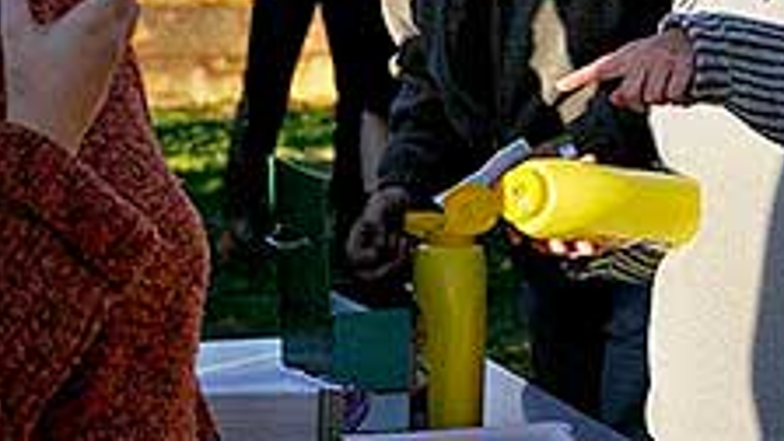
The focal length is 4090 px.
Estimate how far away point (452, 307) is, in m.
4.499
